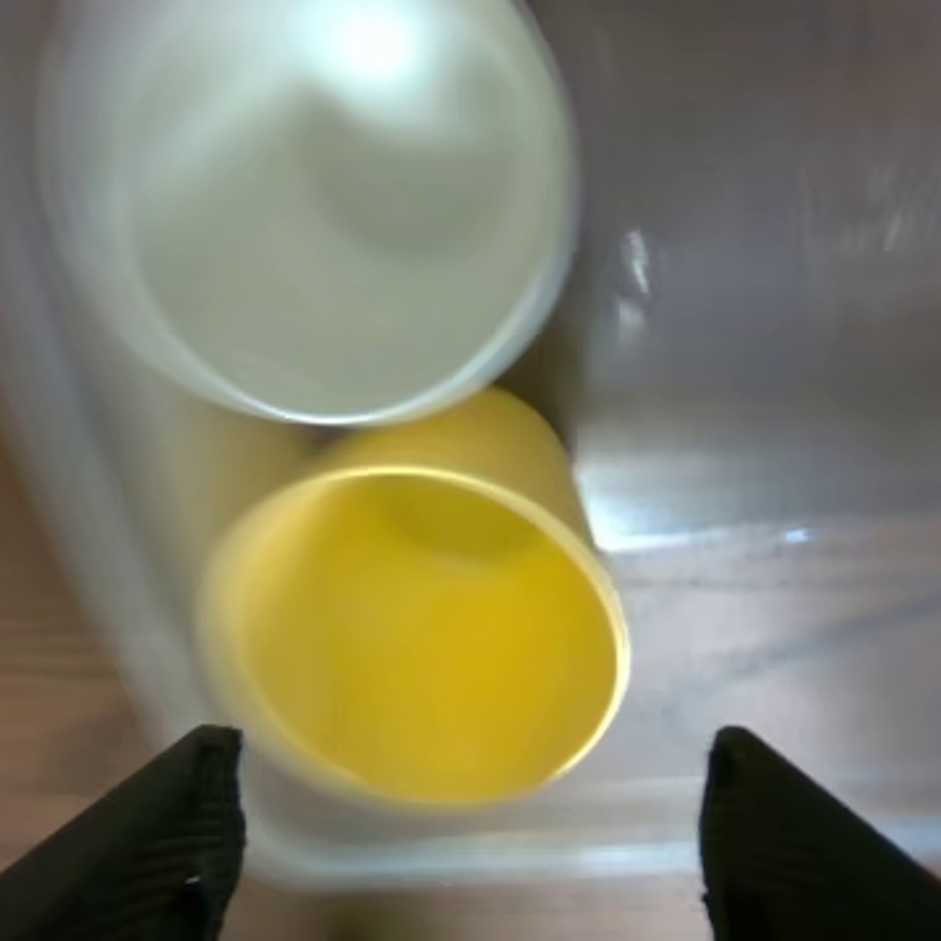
The yellow cup at [409, 701] stays put; if you carried the container at [918, 312] there, would you move it right or left across the image?
Answer:
left
Would the gripper's fingertips be past the yellow cup at [409, 701] after a 13 centimeters push forward? (Y/N)
Answer:
Y
